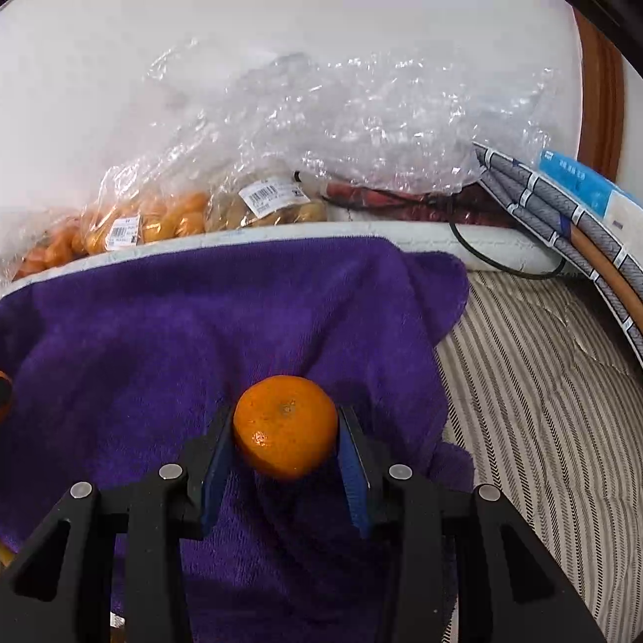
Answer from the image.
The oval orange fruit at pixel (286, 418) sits 10.2 centimetres from the camera.
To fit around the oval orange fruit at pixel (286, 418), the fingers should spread 3.8 centimetres.
